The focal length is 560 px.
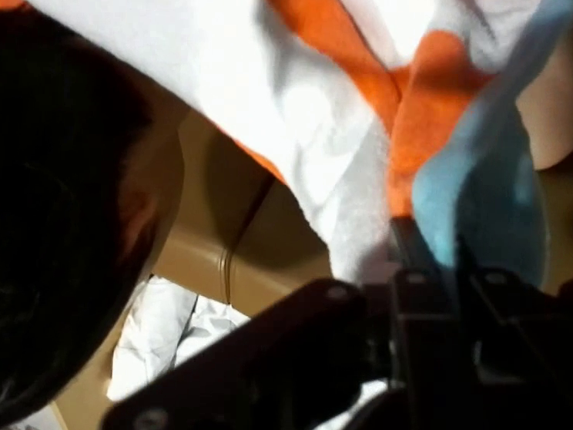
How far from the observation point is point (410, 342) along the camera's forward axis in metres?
0.097

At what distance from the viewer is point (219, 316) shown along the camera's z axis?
128.5 cm

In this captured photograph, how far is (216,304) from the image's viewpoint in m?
1.272

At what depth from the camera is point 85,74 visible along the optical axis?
1.117ft

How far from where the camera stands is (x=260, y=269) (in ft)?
2.690

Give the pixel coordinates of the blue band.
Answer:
[484,157]

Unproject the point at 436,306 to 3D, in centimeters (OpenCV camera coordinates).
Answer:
(3.1, 1.9, 11.6)

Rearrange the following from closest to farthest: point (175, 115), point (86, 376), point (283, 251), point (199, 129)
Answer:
point (175, 115), point (283, 251), point (199, 129), point (86, 376)

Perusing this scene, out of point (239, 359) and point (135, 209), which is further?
point (135, 209)

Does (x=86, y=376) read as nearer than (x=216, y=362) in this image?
No

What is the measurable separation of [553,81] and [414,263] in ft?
2.085

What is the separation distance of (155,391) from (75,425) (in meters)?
1.364

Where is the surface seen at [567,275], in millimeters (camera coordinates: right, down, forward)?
(360, 78, 704)

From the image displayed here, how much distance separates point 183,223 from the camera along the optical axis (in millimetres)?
845

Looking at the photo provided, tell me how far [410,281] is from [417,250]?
0.069ft

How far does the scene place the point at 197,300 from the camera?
1.278m

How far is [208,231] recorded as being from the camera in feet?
2.745

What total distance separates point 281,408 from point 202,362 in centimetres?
1.7
